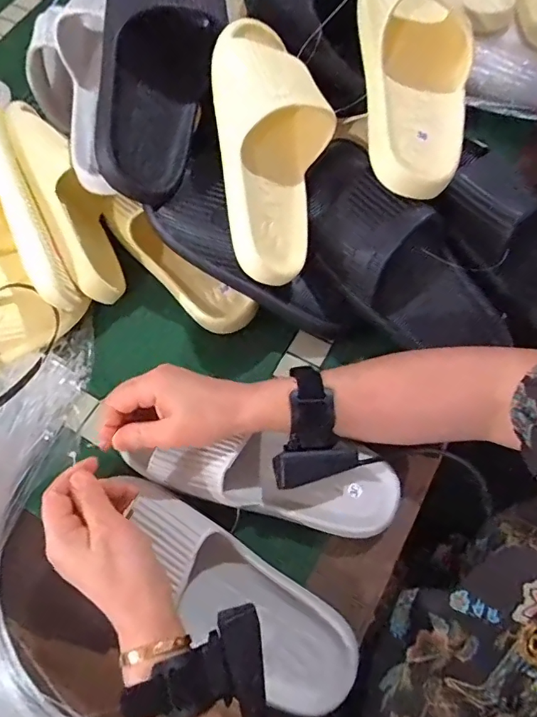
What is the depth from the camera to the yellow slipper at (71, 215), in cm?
53.2
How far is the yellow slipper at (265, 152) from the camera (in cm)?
46.1
